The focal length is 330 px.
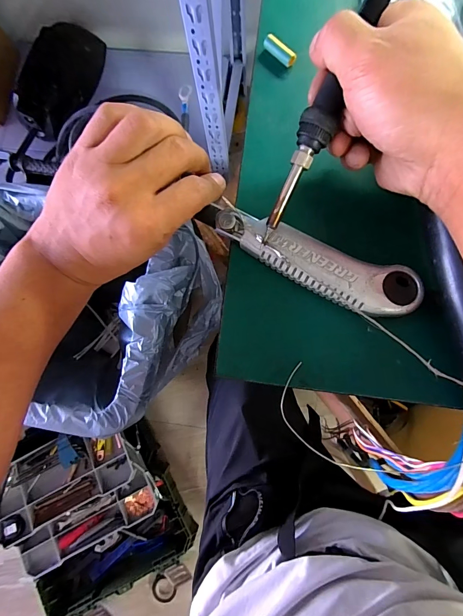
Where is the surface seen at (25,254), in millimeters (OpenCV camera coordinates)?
(-131, -34, 211)

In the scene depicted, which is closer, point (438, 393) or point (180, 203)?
point (180, 203)

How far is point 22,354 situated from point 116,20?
1.262 m

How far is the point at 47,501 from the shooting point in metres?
0.840

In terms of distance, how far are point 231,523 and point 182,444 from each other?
2.085 feet

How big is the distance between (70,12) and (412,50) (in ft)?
4.233

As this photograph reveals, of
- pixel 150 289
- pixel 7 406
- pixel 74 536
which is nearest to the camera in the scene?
pixel 7 406

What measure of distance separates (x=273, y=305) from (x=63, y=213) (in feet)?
0.500

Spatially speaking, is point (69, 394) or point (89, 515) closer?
point (69, 394)

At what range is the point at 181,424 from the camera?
41.18 inches

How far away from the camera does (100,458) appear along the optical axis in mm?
858

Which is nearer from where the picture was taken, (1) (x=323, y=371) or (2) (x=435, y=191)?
(2) (x=435, y=191)

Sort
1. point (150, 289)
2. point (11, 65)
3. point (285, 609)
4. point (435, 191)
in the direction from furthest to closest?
point (11, 65) > point (150, 289) > point (285, 609) > point (435, 191)

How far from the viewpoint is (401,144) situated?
169 mm

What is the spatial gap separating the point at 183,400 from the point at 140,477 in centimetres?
25.0

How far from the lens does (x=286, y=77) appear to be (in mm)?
268

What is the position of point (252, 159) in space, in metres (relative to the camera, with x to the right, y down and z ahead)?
(0.017, -0.118, 0.262)

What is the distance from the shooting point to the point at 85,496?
839mm

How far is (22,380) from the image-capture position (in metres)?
0.209

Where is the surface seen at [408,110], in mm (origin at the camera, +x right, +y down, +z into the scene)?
(85, -95, 158)

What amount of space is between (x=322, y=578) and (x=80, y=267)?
1.104 ft

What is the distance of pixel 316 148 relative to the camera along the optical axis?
0.203 meters

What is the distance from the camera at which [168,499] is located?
2.929 feet
